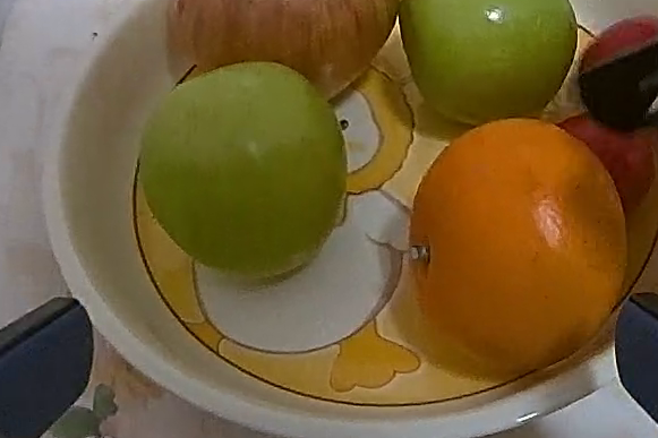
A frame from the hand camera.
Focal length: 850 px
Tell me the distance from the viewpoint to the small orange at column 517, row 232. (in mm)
roughly 174 mm
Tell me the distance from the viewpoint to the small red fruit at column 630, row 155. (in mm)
roughly 215 mm
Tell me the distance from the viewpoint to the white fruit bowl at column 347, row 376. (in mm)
roughly 209 mm
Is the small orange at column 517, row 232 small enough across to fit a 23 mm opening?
nope
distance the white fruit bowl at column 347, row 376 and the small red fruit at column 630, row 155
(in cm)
roughly 9.4 cm
